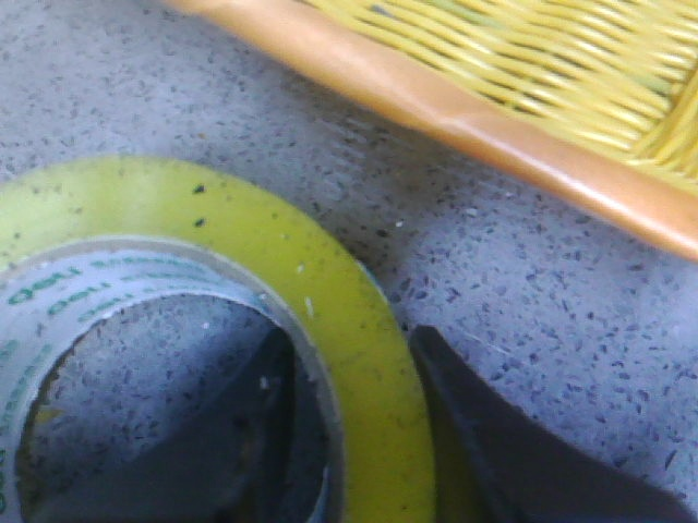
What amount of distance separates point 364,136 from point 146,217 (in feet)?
0.23

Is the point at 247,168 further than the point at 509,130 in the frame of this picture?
Yes

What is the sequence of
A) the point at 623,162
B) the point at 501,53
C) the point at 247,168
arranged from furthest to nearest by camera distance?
1. the point at 247,168
2. the point at 501,53
3. the point at 623,162

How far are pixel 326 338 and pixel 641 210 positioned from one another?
5.6cm

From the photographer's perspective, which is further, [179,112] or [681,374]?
[179,112]

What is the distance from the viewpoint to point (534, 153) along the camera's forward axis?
9.2 cm

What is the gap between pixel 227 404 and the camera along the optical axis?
3.49 inches

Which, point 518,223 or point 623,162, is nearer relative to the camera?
point 623,162

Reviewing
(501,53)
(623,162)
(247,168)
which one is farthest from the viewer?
(247,168)

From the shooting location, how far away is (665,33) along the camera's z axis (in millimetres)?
140

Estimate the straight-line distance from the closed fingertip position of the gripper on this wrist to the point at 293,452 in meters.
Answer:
0.02

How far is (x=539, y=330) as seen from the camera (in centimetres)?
13.3

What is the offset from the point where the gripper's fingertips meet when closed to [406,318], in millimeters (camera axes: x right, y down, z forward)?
(15, -13, 18)

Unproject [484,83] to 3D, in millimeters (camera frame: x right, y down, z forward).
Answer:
(29, -34, 117)

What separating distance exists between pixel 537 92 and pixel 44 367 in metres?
0.13

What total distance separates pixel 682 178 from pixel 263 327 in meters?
0.09

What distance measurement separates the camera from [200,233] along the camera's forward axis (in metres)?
0.10

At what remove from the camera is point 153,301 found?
0.14 metres

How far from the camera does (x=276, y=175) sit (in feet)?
0.48

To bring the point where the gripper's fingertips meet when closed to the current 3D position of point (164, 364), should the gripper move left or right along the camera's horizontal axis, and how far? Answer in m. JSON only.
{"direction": "left", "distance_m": 0.045}

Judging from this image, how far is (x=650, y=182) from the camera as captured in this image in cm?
8.9

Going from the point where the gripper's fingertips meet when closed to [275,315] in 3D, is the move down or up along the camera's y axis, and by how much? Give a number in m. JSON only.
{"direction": "up", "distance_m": 0.020}

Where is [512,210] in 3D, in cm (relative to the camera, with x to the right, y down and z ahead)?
(4.3, -0.8, 14.2)

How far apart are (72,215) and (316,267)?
44mm

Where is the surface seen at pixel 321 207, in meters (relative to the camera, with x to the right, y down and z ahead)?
(-0.008, -0.009, 0.143)

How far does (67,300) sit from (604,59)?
0.450 ft

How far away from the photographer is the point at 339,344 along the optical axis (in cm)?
9.1
